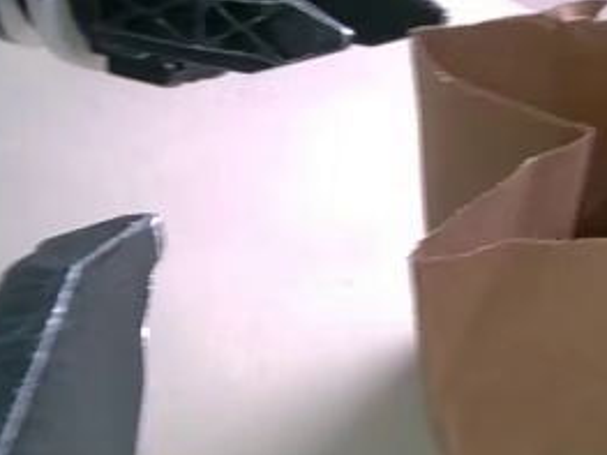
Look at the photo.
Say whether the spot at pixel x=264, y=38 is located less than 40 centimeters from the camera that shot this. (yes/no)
Yes
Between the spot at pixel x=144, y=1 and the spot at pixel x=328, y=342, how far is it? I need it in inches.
6 inches
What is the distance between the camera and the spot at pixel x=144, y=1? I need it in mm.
286 millimeters
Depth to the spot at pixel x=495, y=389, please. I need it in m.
0.23 meters
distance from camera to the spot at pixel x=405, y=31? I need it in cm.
31 centimeters
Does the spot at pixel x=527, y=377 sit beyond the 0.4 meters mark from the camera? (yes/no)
No
